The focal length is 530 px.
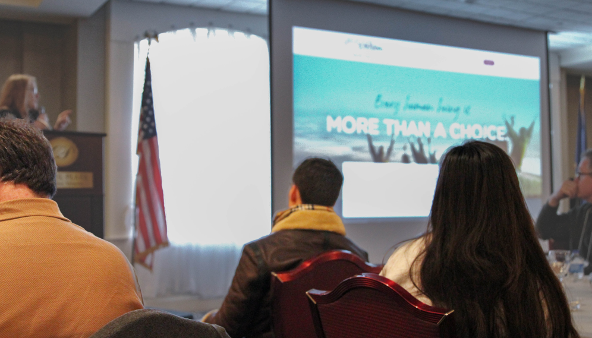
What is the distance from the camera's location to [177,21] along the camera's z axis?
17.4ft

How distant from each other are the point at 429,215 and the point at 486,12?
437 cm

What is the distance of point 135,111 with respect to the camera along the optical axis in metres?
5.08

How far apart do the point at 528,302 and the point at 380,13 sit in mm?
3940

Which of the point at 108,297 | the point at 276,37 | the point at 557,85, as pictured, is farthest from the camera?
the point at 557,85

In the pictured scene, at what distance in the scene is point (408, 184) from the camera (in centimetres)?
474

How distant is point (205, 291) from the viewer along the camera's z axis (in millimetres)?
5277

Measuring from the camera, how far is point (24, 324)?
1.12 meters

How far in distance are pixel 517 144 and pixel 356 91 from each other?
1.87 metres

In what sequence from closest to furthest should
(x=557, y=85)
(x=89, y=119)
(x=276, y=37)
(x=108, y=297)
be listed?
(x=108, y=297) < (x=276, y=37) < (x=89, y=119) < (x=557, y=85)

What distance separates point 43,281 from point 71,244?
0.11 m

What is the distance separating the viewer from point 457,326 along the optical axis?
3.83 ft

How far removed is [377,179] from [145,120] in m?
2.13

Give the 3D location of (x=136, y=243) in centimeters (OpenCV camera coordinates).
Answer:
(-144, 67, 481)

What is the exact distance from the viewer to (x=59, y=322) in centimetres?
115

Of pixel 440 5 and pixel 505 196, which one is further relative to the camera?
pixel 440 5

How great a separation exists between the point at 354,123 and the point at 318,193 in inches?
95.3

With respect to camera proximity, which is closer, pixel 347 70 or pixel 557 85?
pixel 347 70

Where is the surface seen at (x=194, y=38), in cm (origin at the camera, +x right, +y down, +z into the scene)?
(-101, -129, 529)

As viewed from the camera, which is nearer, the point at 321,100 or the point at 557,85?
the point at 321,100

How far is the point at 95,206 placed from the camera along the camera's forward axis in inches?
161

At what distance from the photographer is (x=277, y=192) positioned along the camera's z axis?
169 inches

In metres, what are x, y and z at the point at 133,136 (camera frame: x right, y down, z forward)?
(-1.54, -0.31, 5.06)
